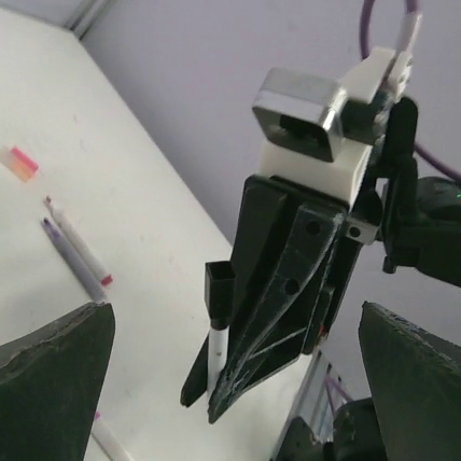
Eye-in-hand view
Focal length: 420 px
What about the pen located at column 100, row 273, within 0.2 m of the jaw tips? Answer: no
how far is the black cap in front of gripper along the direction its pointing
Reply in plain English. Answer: The approach-axis offset between the TCP and the black cap is 0.027 m.
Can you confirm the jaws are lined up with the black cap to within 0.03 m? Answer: yes
